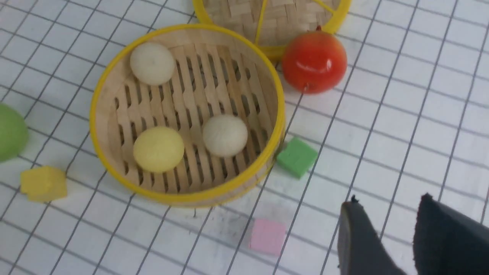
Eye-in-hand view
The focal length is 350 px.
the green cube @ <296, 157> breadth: 3.5 cm
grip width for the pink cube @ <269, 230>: 3.5 cm
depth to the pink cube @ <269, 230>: 37.3 cm
